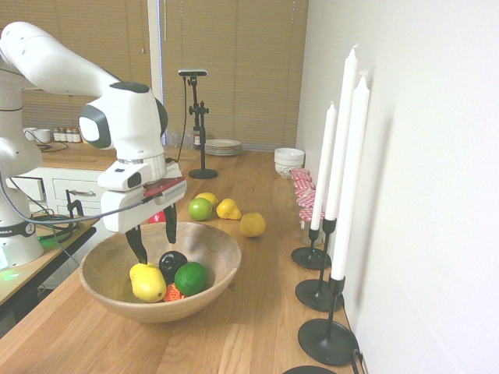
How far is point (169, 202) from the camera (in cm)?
64.9
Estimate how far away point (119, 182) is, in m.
0.515
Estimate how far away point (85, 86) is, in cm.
69.3
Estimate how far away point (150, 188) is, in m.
0.581
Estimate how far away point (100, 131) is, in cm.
54.8
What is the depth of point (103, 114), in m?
0.543
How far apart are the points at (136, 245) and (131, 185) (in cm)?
13.6
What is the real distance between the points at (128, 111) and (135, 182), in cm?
12.2
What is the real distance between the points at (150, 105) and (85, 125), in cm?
14.0
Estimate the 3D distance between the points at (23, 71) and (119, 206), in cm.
40.2
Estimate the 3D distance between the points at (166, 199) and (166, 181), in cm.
3.6
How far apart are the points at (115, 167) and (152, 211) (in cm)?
11.0
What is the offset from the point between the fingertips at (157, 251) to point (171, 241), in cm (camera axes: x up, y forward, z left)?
1.5, 3.1, -2.1
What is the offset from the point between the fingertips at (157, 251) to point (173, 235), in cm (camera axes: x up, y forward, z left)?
3.0, 2.4, -2.8
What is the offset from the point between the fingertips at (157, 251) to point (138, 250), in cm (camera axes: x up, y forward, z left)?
1.4, -5.8, 2.1
